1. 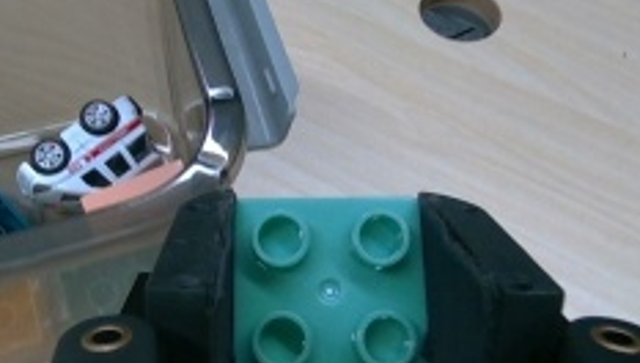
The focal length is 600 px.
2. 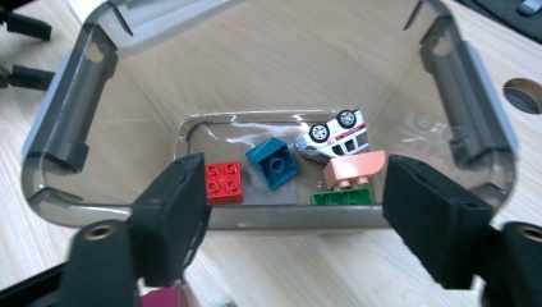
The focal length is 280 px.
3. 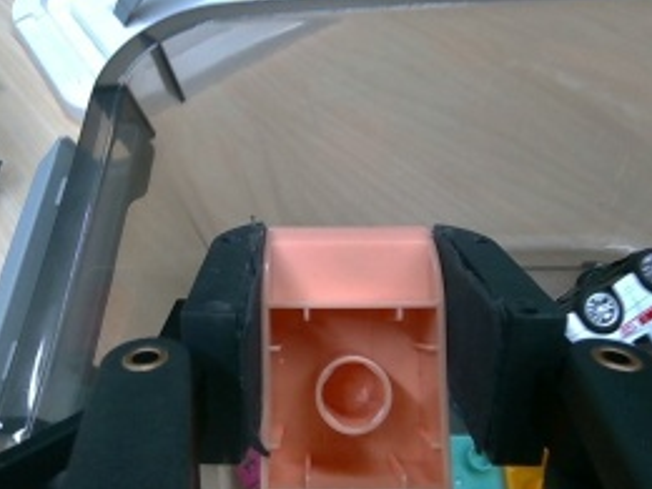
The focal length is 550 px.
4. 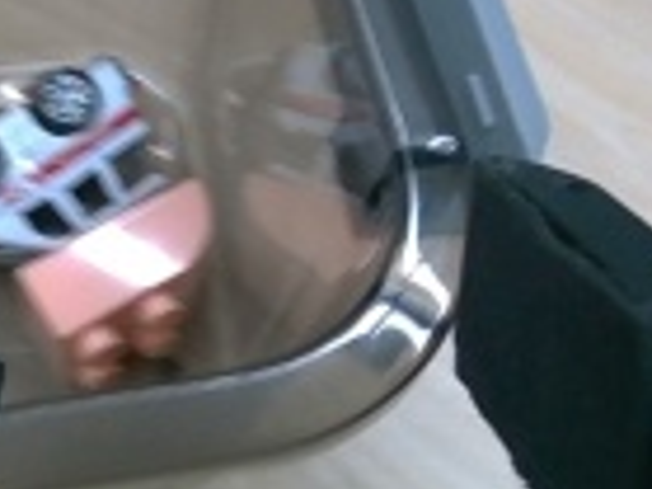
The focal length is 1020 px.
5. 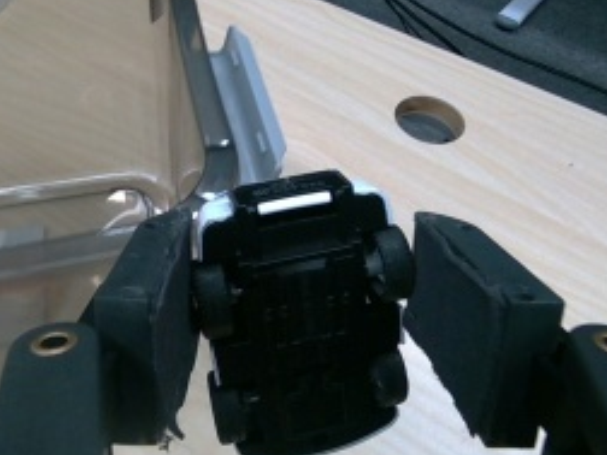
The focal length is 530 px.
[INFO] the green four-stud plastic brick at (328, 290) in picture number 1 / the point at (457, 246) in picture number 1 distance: 0.8 in.
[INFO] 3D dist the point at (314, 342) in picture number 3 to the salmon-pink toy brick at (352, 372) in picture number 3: 0.3 in.
